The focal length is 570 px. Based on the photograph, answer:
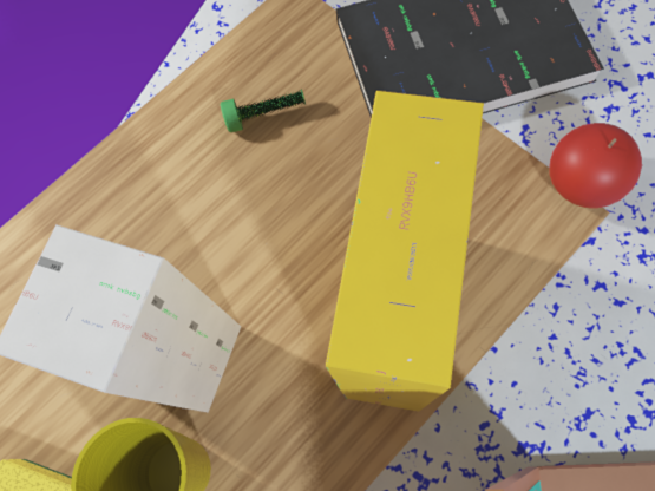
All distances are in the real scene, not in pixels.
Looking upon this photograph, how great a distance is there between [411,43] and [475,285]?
0.806 ft

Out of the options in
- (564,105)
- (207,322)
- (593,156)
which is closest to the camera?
(207,322)

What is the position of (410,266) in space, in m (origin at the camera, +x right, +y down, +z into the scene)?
(0.042, 0.011, 0.289)

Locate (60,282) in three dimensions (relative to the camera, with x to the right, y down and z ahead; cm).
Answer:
(-14.7, 2.1, 31.4)

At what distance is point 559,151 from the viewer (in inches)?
18.67

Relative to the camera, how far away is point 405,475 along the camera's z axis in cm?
44.4

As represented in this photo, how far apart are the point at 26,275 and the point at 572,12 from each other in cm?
57.8

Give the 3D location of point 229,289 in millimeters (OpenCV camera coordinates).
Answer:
(-88, 40, 507)

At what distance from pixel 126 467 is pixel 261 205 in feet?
0.813

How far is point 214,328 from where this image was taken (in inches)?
16.84

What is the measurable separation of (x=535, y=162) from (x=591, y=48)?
0.125m

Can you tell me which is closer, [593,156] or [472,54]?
[593,156]

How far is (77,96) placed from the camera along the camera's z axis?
5.331ft

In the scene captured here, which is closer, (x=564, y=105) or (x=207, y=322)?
(x=207, y=322)

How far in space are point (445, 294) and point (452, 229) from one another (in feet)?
0.116

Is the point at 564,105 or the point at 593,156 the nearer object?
the point at 593,156

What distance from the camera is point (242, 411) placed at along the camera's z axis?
18.52 inches

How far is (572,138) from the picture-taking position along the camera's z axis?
468mm

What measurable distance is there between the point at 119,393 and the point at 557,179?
1.241 feet

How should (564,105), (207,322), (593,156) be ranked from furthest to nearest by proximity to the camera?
(564,105)
(593,156)
(207,322)

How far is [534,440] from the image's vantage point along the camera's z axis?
0.445 m

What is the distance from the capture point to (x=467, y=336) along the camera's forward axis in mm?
476

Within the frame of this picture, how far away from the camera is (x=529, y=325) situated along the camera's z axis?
1.561 ft
